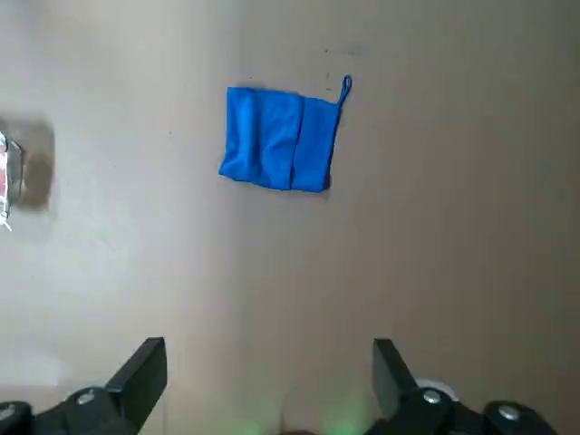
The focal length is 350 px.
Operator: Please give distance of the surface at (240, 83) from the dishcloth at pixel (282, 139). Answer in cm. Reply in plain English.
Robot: That's roughly 10.8 centimeters.
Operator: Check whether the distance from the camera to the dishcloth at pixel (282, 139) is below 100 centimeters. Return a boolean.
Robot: True
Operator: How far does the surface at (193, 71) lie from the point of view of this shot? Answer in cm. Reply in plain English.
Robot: Maybe 54.5 centimeters.
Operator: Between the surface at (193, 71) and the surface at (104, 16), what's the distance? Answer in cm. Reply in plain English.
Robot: Roughly 15.7 centimeters.
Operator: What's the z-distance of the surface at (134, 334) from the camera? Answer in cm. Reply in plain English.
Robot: 62.6 centimeters or so.
